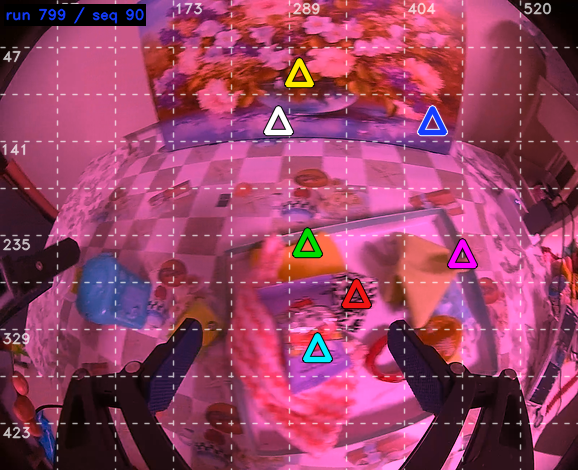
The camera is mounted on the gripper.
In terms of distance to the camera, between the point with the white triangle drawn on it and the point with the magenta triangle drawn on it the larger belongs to the point with the white triangle drawn on it.
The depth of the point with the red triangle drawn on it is 18.9 cm.
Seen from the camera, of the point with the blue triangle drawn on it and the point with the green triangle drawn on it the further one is the point with the blue triangle drawn on it.
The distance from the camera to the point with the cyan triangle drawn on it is 16.0 cm.
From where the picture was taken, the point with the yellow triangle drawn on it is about 26.7 cm away.
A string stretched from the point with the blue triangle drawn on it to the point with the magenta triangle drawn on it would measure 24.6 cm.
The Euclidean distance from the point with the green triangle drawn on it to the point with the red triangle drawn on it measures 7.9 cm.
